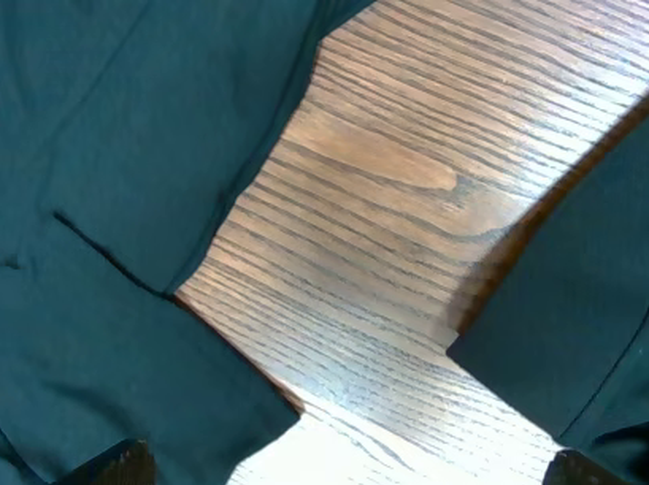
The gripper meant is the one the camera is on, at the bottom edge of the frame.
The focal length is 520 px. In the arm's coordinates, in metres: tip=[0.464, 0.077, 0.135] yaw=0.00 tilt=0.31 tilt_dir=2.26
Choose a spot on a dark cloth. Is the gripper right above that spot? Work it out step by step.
Dark cloth: at (62, 126)
Where the gripper would land: (413, 296)
Error right in the image ≈ -0.163 m
Error up in the image ≈ 0.074 m
Image right, in the arm's axes = (cos(yaw), sin(yaw)) = (cos(0.00), sin(0.00)) = (1.000, 0.000)
Image up, in the arm's axes = (-sin(yaw), cos(yaw)) = (0.000, 1.000)
Move = error right * image right + error up * image up = -0.163 * (1.000, 0.000) + 0.074 * (0.000, 1.000) = (-0.163, 0.074) m
Target = tip + move = (0.464, 0.077) + (-0.163, 0.074) = (0.301, 0.151) m
Length of the move = sqrt((-0.163)^2 + 0.074^2) = 0.179 m
Lined up (within 0.02 m)? 0.179 >= 0.02, so no
